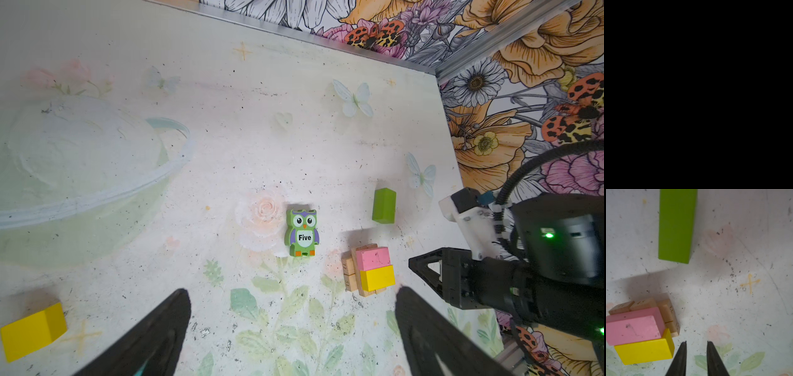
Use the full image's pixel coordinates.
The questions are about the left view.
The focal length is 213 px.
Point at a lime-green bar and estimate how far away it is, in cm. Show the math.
Position in the image: (384, 206)
Opposite edges: (383, 223), (386, 188)
Size in pixels = sqrt((386 - 383)^2 + (223 - 188)^2) = 35 px
Actual size ≈ 6.7 cm
Distance = focal length * actual size / size in pixels = 213 * 6.7 / 35 = 40.8 cm
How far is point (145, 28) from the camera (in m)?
0.321
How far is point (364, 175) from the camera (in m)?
0.441
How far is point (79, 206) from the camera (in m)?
0.250
